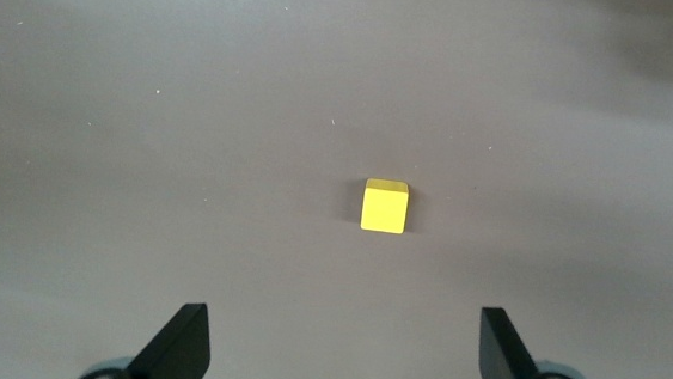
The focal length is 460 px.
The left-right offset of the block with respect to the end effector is 2 cm to the right.
